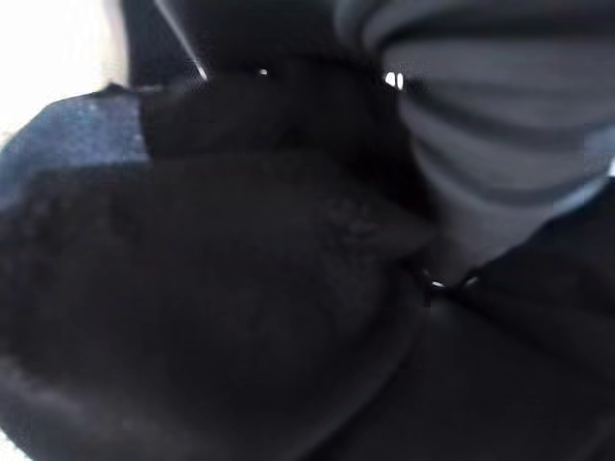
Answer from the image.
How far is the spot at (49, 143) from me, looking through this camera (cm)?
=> Maybe 8.2 cm.
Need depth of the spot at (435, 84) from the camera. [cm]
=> The spot at (435, 84) sits about 6.6 cm away.
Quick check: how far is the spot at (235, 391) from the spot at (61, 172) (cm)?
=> About 7.3 cm apart.
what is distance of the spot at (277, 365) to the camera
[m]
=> That's 0.069 m.
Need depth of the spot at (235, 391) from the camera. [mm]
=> The camera is 65 mm from the spot at (235, 391).
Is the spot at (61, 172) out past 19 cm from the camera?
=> No.
